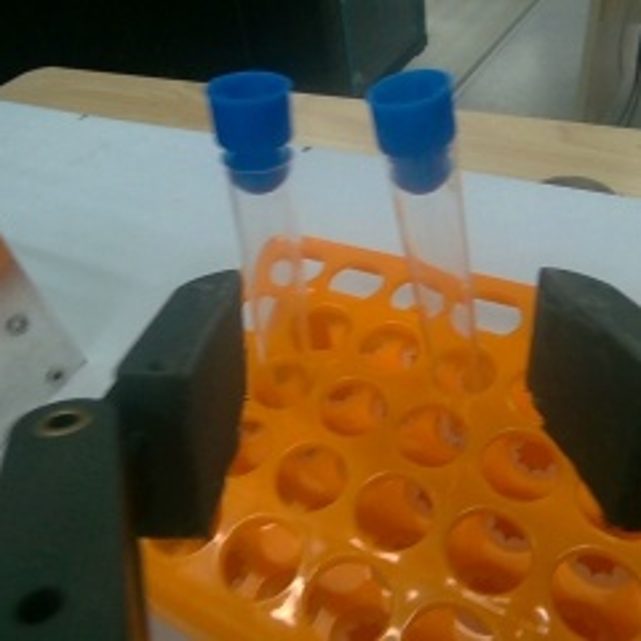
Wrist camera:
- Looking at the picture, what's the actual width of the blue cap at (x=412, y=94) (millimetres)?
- It's about 14 mm across.
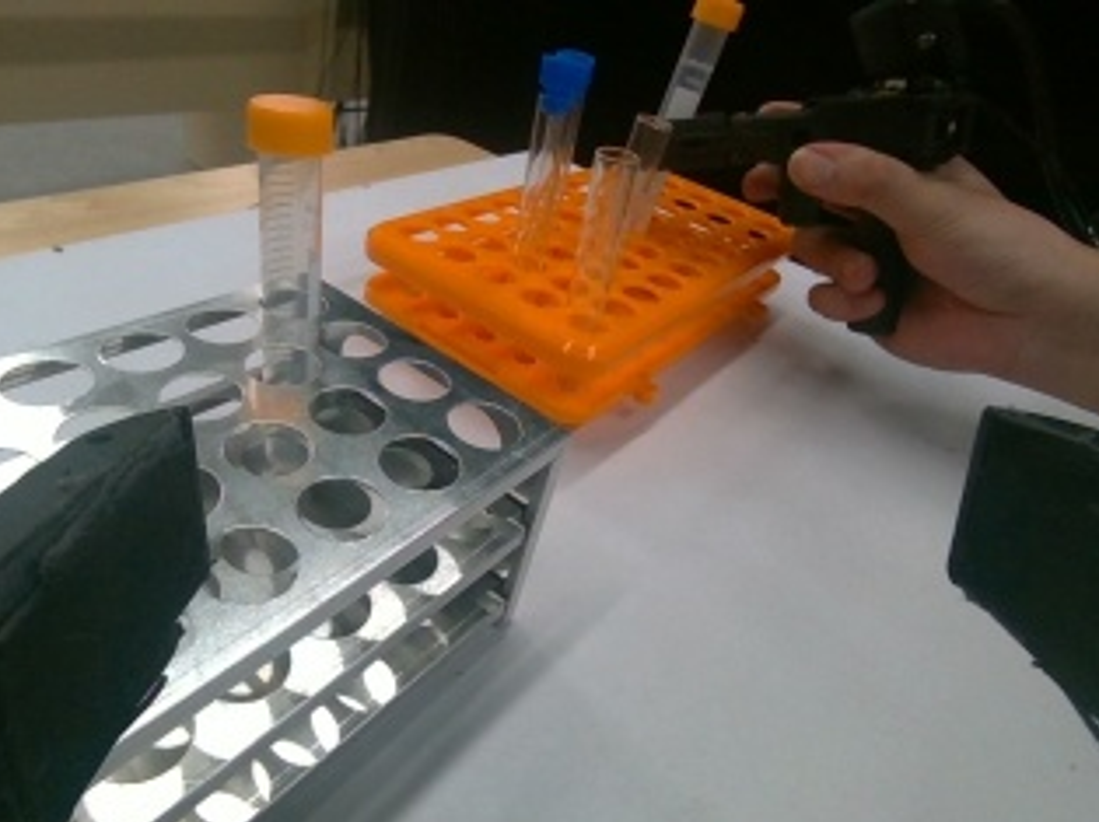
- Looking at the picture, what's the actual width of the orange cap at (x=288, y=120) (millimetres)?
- It's about 20 mm across.
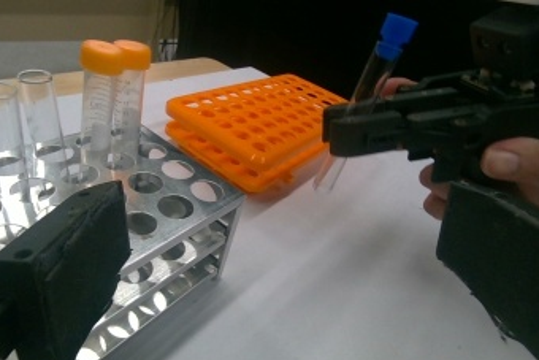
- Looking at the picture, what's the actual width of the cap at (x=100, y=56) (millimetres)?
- It's about 20 mm across.
